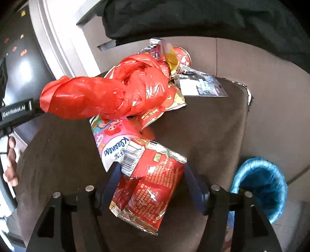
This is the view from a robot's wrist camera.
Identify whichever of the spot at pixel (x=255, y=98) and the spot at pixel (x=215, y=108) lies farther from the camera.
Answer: The spot at pixel (x=255, y=98).
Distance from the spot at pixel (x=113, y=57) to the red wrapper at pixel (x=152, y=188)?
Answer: 0.467 m.
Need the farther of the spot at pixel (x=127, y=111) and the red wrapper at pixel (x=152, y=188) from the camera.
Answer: The spot at pixel (x=127, y=111).
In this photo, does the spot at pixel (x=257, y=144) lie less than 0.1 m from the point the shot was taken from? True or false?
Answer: False.
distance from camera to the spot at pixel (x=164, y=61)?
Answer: 0.217 m.
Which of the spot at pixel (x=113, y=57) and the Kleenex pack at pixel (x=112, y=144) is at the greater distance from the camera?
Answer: The spot at pixel (x=113, y=57).
